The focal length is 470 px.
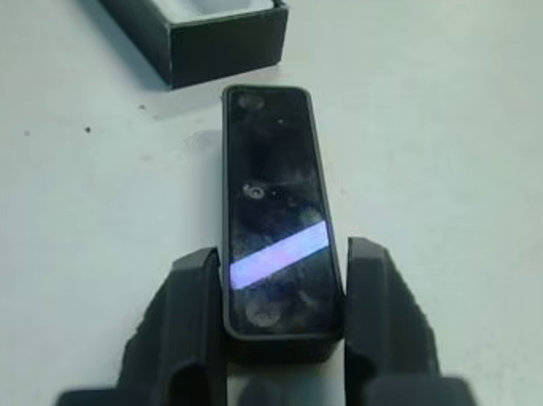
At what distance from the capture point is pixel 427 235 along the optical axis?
0.474ft

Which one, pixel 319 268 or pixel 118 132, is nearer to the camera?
pixel 319 268

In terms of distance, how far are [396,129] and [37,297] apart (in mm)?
132

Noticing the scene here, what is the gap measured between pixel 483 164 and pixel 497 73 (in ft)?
0.21

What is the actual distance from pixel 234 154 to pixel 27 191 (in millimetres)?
59

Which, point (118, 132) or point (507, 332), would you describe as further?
point (118, 132)

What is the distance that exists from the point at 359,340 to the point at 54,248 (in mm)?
85

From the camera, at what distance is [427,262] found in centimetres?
13.7

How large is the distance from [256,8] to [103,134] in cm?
7.1

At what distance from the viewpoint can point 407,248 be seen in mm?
140

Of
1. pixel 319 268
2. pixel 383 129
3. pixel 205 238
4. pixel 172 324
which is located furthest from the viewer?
pixel 383 129

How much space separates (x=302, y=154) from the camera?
13.6 centimetres

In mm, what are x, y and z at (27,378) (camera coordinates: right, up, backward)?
(-54, -38, -99)

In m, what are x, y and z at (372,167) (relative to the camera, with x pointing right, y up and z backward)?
(0.034, 0.012, -0.163)

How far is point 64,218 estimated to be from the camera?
0.429ft

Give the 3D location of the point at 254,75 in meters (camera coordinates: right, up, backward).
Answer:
(-0.006, 0.048, -0.190)

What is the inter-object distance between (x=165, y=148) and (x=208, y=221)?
33 mm

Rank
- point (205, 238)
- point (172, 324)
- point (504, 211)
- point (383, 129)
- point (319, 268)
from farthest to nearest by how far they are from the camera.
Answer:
point (383, 129) > point (504, 211) > point (205, 238) > point (319, 268) > point (172, 324)

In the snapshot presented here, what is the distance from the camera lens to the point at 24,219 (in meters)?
0.13

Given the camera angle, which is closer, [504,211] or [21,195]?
[21,195]

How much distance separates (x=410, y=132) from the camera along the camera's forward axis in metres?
0.18

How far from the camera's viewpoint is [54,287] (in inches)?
4.55

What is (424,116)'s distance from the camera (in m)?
0.19
